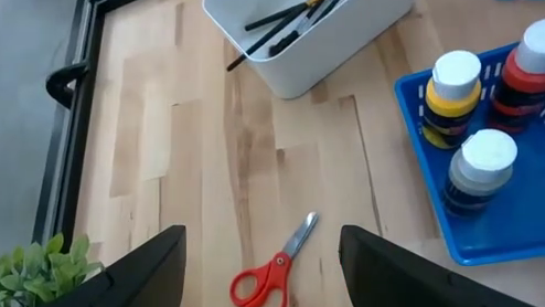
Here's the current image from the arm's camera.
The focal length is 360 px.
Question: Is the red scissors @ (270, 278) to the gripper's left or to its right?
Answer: right

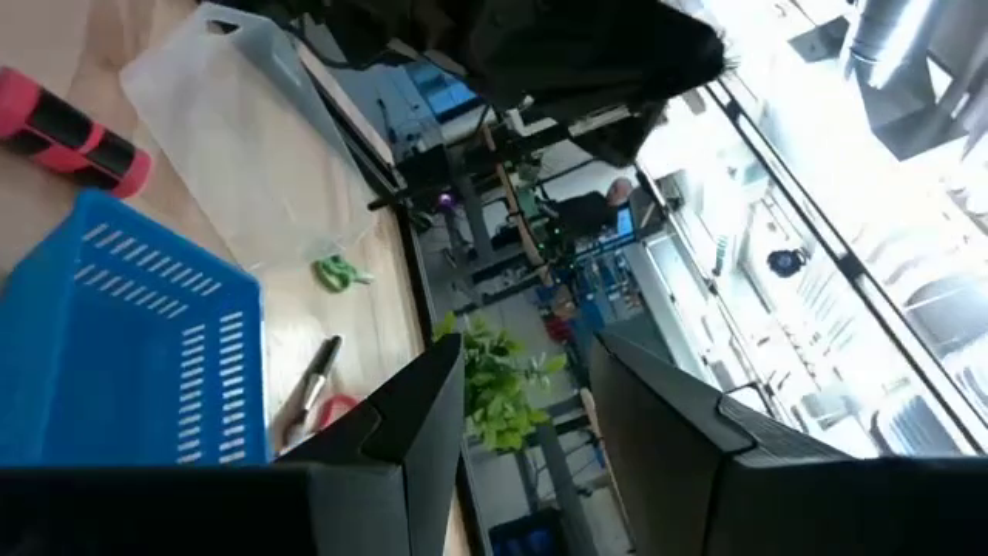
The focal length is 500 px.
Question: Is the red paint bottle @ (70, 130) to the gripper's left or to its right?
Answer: left

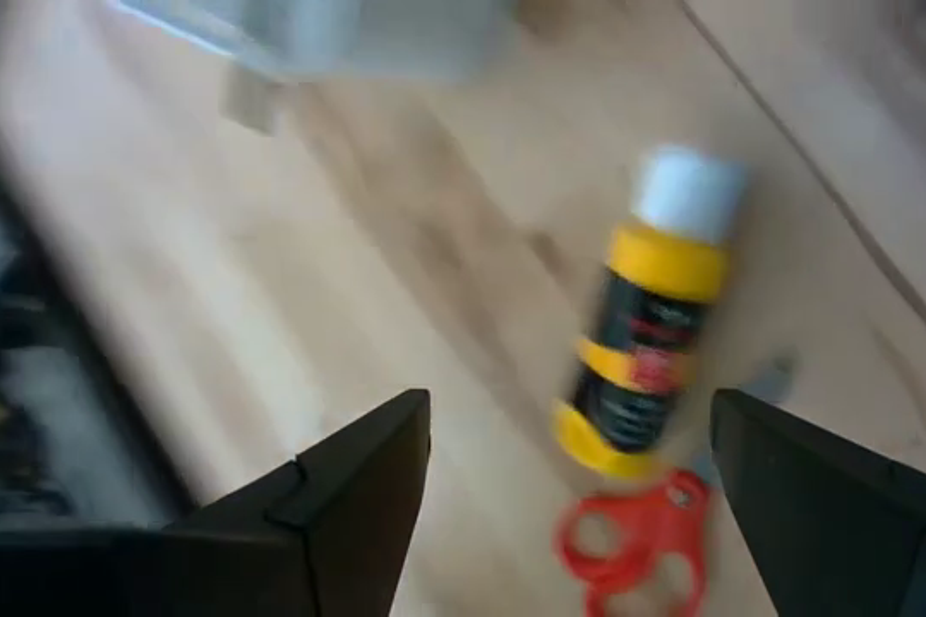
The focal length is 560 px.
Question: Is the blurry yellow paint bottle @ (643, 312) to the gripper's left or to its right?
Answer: right

